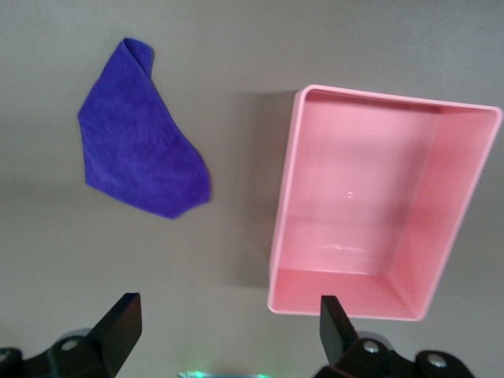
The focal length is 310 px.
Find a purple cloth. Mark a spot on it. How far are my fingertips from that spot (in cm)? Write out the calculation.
Where the fingertips would meet: pixel (233, 301), depth ≈ 16.4 cm
Purple cloth: pixel (141, 150), depth ≈ 45.2 cm
Ahead = object depth - fingertip depth = 45.2 - 16.4 = 28.8 cm
Right of the fingertips ≈ -15.7 cm
Down from the fingertips ≈ -11.8 cm
Straight-line distance = √(ahead² + right² + down²) = √(28.8² + (-15.7)² + (-11.8)²) = 34.9 cm
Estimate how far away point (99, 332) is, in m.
0.114
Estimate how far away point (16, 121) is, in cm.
43.5
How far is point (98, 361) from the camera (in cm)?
10.0
